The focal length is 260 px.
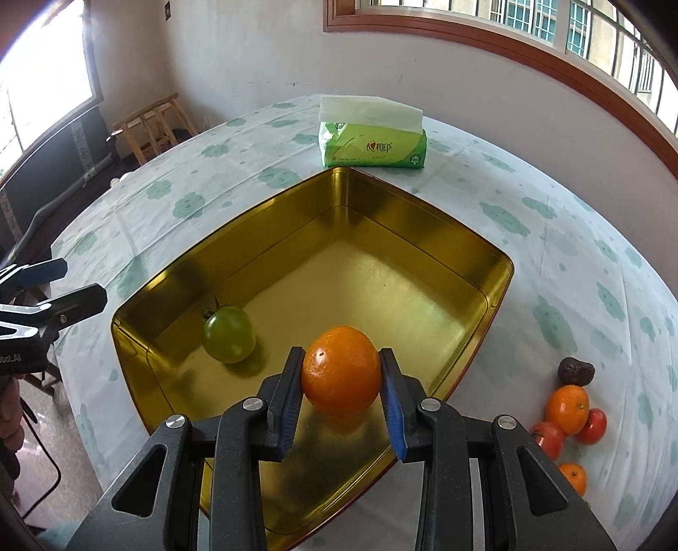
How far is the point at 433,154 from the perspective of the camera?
1.149ft

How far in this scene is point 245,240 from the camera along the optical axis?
0.20m

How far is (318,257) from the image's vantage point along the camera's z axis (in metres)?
0.22

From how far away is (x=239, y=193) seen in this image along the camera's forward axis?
0.928 feet

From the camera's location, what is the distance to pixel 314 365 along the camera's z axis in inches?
4.00

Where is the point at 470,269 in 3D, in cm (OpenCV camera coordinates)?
(10.5, -1.4, 19.2)

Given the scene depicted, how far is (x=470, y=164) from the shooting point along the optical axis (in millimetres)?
341

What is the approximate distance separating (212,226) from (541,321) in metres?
0.34

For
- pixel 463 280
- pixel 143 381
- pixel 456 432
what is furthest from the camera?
pixel 463 280

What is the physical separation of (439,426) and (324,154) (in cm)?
31.6

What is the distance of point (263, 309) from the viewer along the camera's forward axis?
0.19 meters

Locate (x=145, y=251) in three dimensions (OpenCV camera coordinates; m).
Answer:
(-0.216, -0.039, 0.229)

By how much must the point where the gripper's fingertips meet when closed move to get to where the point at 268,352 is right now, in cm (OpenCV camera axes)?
(-5.0, 0.8, 4.1)

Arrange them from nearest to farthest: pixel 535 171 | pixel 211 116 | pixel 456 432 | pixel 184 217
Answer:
1. pixel 456 432
2. pixel 184 217
3. pixel 535 171
4. pixel 211 116

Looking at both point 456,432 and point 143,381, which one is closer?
point 456,432

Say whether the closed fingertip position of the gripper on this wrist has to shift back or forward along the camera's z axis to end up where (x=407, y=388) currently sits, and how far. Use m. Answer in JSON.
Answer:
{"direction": "back", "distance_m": 0.045}

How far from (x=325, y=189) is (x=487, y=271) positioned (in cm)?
15.7

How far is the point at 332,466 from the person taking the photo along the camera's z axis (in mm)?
128

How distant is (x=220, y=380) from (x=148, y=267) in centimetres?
15.5

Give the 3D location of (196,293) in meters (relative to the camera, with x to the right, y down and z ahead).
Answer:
(-0.112, 0.004, 0.182)

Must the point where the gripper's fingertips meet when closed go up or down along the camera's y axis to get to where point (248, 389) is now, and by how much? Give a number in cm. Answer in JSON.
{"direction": "down", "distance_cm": 3.0}

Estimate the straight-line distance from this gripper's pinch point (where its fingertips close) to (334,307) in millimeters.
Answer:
66

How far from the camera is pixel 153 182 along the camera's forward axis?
322 millimetres

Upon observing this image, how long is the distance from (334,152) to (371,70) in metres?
0.66

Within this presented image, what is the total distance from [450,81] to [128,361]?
2.850 feet

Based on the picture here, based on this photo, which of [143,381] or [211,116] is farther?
[211,116]

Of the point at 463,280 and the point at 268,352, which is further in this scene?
the point at 463,280
